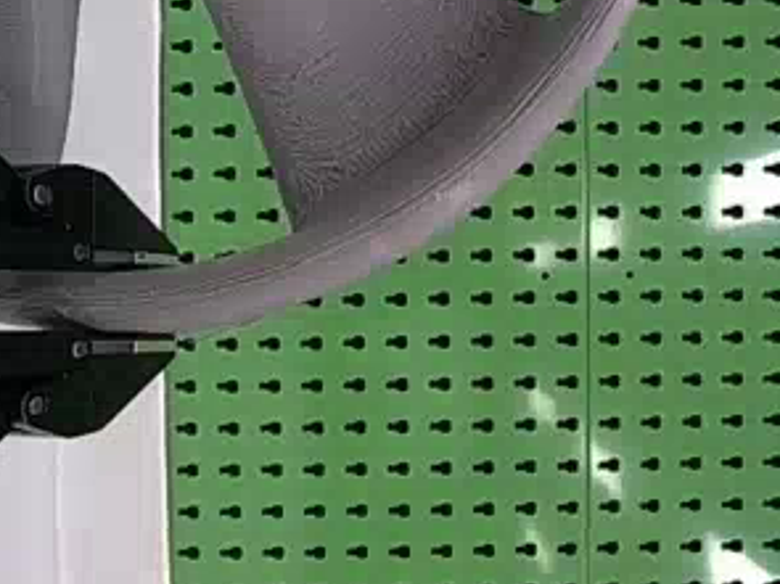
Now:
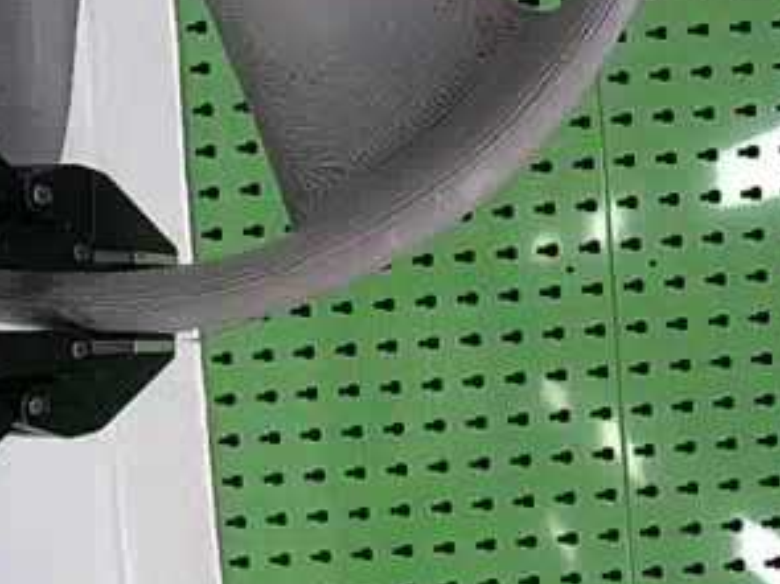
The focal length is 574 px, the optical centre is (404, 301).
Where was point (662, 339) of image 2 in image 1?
[634, 352]
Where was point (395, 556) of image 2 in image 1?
[348, 556]
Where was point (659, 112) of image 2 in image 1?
[646, 123]
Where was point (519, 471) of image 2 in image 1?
[481, 478]
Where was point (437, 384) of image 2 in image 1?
[402, 384]
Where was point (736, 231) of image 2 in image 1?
[715, 248]
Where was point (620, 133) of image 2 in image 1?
[605, 141]
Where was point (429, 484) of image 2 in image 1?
[389, 486]
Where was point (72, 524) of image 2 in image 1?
[0, 505]
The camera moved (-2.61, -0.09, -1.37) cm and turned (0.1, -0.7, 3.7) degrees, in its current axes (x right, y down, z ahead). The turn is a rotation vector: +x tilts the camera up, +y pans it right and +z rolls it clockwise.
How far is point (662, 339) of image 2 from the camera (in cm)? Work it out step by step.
In image 1: (634, 352)
Lens distortion: small
Corrected for the turn = (634, 352) rotated by (-0.1, 0.7, -3.7) degrees = (645, 338)
Shift in x = 645 - 662 = -17 px
Pixels from centre = 645 - 404 = 241 px
Depth = (focal length × move right - pixels from centre × move ahead) / shift = (574 × (-2.61) - 241 × (-1.37)) / (-17) = (-1498.14 - (-330.17)) / (-17) = -1167.97 / (-17) = 68.7 cm
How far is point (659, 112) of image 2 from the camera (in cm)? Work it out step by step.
In image 1: (646, 123)
Lens distortion: small
Corrected for the turn = (646, 123) rotated by (-0.1, 0.7, -3.7) degrees = (642, 108)
Shift in x = 642 - 659 = -17 px
Pixels from centre = 642 - 404 = 238 px
Depth = (focal length × move right - pixels from centre × move ahead) / shift = (574 × (-2.61) - 238 × (-1.37)) / (-17) = (-1498.14 - (-326.06)) / (-17) = -1172.08 / (-17) = 68.9 cm
